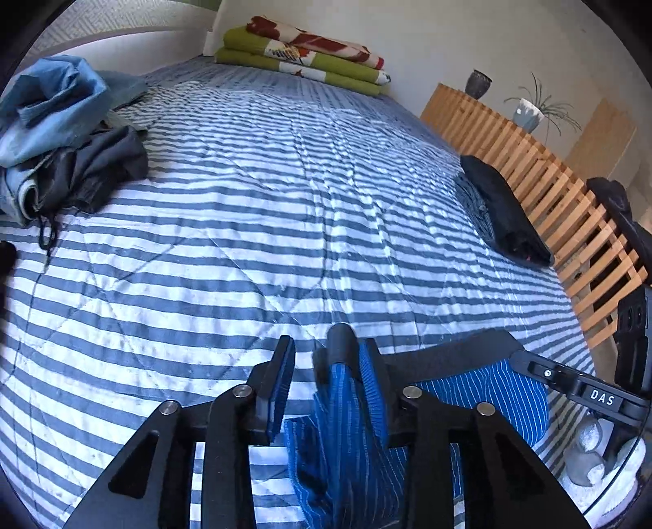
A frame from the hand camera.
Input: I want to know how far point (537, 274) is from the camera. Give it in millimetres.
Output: 411 mm from the camera.
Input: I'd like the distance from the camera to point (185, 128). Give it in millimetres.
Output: It's about 295 mm away.
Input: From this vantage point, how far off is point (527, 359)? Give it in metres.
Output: 0.15 m.
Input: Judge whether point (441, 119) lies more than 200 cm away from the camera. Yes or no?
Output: no
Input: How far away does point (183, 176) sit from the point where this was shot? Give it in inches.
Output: 9 in from the camera.
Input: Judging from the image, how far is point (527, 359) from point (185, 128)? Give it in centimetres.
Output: Approximately 51 cm.
